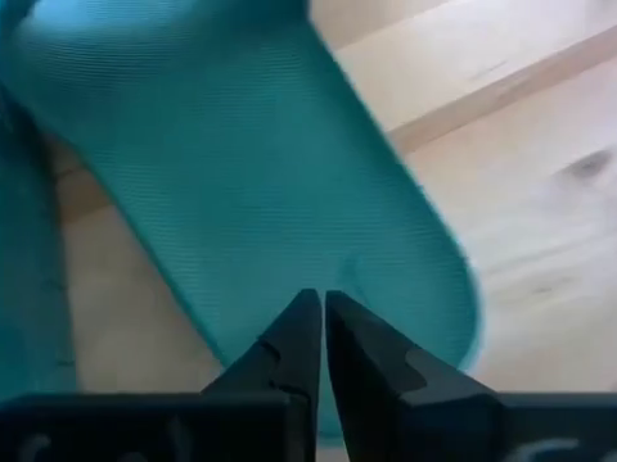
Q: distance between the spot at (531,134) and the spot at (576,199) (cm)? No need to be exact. It's about 4 cm.
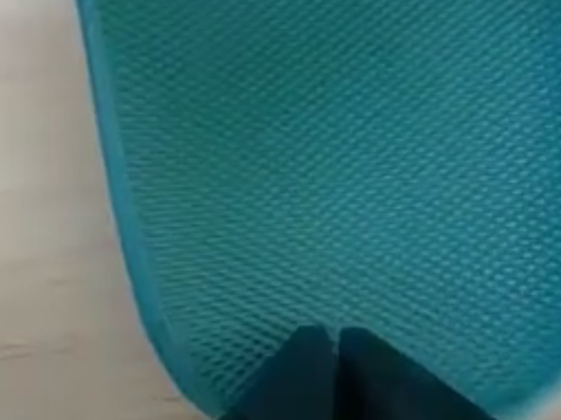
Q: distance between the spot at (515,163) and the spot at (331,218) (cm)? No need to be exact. It's about 3 cm.
